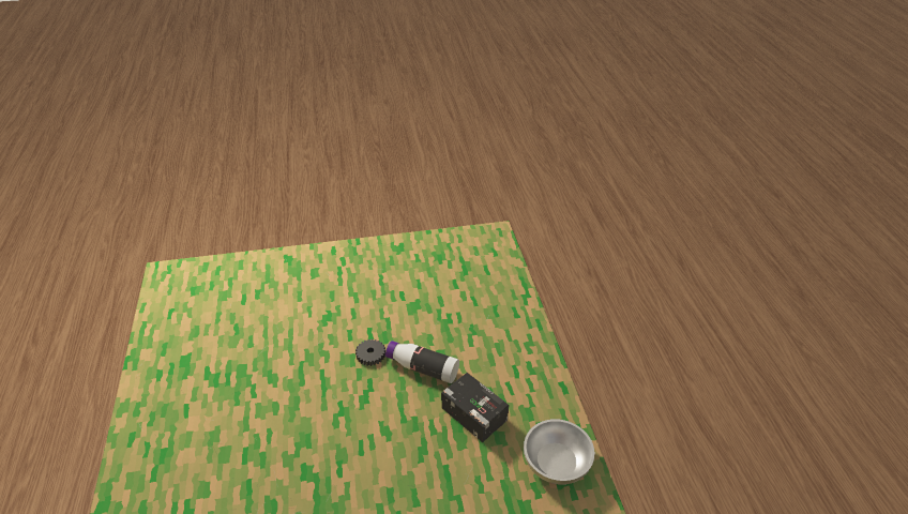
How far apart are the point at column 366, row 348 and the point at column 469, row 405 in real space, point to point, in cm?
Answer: 22.9 cm
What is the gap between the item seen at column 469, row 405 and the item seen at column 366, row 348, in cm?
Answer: 14.3 cm
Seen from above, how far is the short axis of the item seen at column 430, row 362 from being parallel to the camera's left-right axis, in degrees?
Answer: 67 degrees
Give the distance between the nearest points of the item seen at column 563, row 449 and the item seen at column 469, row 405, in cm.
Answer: 5.0 cm
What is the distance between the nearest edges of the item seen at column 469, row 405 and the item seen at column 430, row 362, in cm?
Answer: 1.9 cm
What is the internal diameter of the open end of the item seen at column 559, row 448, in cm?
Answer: 9.7 cm
